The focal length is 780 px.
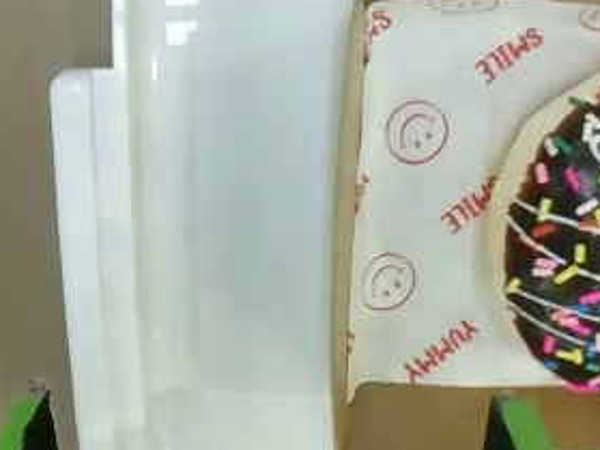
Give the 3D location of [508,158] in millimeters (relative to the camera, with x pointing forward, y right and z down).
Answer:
(211, 58, -18)

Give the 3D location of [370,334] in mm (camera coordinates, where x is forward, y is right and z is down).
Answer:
(232, 21, 33)

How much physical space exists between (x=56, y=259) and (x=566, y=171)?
145 mm

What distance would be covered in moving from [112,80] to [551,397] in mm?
162

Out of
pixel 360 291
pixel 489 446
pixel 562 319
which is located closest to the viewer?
pixel 489 446

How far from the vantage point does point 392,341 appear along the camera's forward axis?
23.4 centimetres

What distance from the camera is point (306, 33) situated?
0.203 m

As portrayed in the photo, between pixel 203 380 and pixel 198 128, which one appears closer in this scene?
pixel 198 128

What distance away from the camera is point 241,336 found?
0.227 meters

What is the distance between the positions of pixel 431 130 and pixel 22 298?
0.429 feet

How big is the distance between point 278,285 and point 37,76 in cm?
9.0

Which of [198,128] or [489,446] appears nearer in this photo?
[489,446]

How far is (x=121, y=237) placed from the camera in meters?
0.200

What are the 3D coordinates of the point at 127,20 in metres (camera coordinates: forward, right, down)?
(0.184, -0.042, -0.050)

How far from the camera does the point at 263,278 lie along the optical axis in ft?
0.731

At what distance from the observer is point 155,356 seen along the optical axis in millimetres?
223

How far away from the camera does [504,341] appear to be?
0.775ft

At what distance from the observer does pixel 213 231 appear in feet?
0.711

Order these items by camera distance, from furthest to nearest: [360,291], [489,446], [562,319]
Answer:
[360,291], [562,319], [489,446]

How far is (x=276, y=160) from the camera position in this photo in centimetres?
21.3

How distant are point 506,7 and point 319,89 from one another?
57mm

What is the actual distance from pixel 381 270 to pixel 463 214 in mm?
28

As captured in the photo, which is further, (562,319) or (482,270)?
(482,270)
